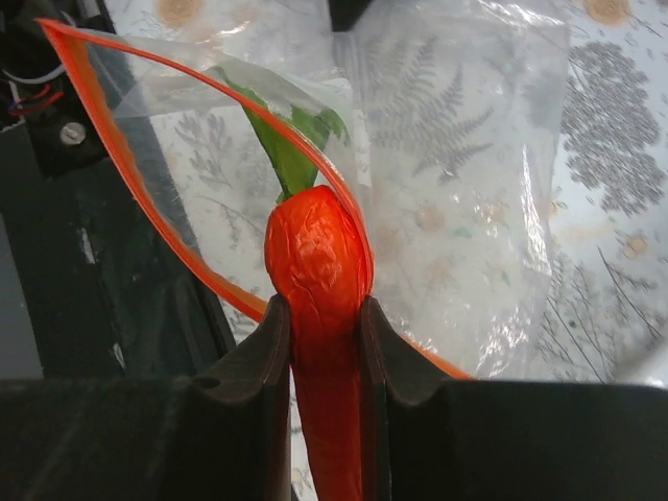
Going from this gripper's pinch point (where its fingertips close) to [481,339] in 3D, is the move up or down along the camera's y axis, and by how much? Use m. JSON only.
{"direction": "down", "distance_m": 0.035}

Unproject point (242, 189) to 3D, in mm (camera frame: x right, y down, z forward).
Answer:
(-66, -47, 295)

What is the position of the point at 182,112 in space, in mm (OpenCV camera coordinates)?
(-117, -109, 312)

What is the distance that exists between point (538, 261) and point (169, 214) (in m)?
0.258

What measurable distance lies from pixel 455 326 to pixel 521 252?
0.067 meters

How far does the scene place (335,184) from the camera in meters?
0.142

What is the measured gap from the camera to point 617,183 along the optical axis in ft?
0.904

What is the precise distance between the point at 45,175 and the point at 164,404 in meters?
0.347

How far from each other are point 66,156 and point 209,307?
165 mm

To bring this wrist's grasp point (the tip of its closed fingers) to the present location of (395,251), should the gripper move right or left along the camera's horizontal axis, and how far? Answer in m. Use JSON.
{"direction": "right", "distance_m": 0.042}

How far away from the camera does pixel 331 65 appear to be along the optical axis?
0.309 m

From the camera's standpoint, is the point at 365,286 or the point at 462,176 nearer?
the point at 365,286

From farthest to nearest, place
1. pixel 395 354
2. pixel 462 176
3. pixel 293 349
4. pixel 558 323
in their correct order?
pixel 462 176, pixel 558 323, pixel 293 349, pixel 395 354

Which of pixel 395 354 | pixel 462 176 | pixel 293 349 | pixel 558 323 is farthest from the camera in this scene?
pixel 462 176

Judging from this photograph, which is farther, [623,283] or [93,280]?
[93,280]

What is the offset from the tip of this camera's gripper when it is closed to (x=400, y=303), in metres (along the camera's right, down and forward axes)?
(0.045, 0.013, 0.122)

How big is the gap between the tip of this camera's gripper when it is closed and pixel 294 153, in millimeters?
59

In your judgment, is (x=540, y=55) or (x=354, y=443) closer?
(x=354, y=443)

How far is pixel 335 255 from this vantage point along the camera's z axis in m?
0.129

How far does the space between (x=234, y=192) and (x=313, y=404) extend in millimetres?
198

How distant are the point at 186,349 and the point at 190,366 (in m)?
0.012

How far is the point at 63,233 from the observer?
0.299m

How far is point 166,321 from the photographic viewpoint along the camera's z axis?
11.07 inches

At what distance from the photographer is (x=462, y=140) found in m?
0.290

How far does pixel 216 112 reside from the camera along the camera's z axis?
0.310 metres

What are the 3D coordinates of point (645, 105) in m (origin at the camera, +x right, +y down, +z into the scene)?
(0.219, -0.105, 0.285)

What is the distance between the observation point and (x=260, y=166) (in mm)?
297
